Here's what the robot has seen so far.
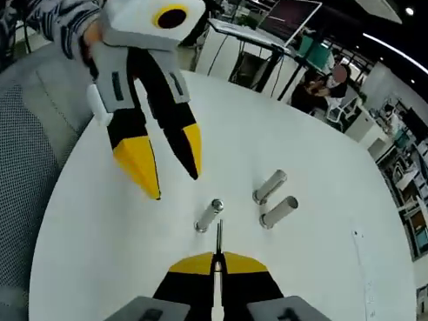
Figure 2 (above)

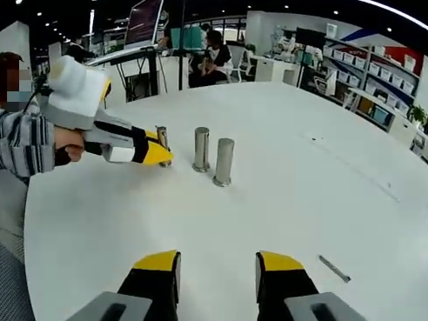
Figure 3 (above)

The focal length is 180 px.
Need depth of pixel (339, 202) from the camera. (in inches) ~9.1in.
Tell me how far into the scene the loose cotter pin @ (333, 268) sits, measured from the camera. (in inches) ~5.8in.
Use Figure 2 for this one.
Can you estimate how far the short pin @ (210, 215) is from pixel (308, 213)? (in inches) ~8.6in.
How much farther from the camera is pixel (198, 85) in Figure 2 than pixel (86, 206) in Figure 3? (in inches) 10.9in.
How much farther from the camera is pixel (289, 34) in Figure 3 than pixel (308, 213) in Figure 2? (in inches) 159.1in.
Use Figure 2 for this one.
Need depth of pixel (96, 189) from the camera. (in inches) ~7.9in.
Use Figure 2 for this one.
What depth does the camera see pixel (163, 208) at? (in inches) ~8.7in.
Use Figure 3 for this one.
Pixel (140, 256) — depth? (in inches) ~6.2in.
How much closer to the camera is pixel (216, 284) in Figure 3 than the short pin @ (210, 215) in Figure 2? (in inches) 1.7in.
